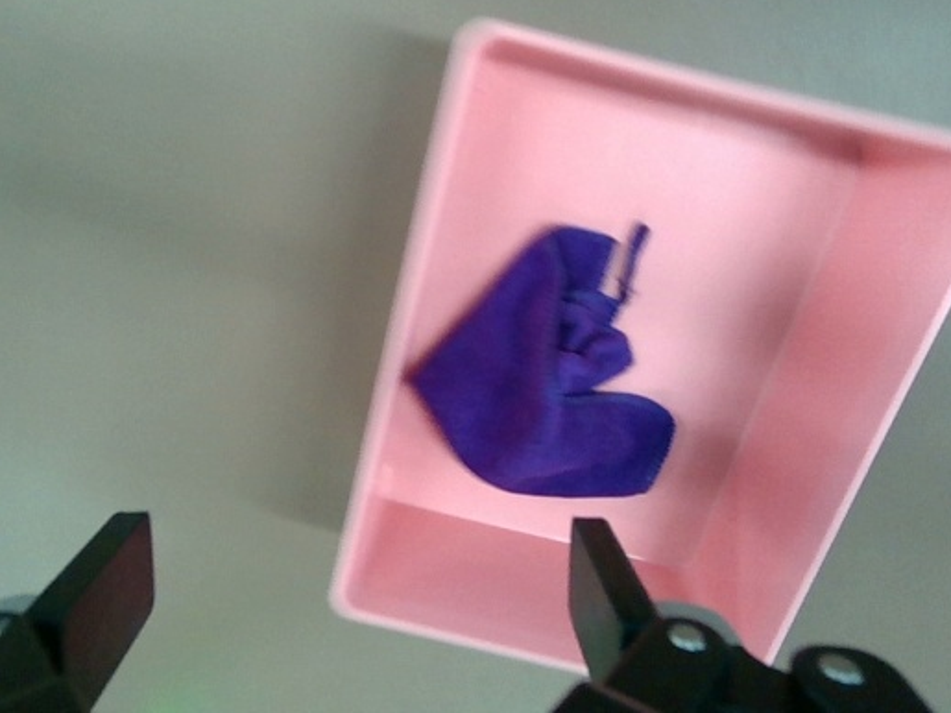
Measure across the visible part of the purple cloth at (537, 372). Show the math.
True size ≈ 15.8 cm
Edge pixels: (521, 251), (555, 496)
Apparent size = sqrt((555 - 521)^2 + (496 - 251)^2) = 247 px
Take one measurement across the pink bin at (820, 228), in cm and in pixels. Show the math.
True size ≈ 24.4 cm
Edge pixels: (393, 312), (885, 432)
Apparent size = sqrt((885 - 393)^2 + (432 - 312)^2) = 506 px
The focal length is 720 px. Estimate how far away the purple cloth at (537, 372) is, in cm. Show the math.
Distance from the camera = focal length * true size / apparent size = 720 * 15.8 / 247 = 46.1 cm
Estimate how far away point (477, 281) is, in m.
0.439
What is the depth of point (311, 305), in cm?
45.1
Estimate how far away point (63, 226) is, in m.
0.447
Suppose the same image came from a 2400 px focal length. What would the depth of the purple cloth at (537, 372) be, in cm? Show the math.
Distance from the camera = focal length * true size / apparent size = 2400 * 15.8 / 247 = 153.5 cm
